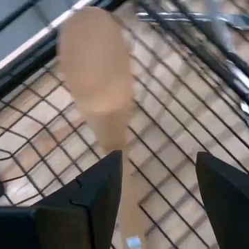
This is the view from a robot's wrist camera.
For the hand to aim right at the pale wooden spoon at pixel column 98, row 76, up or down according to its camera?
Up
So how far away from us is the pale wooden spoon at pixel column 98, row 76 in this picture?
15.2 centimetres
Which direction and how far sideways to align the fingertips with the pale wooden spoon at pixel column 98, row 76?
Left 3.8 centimetres
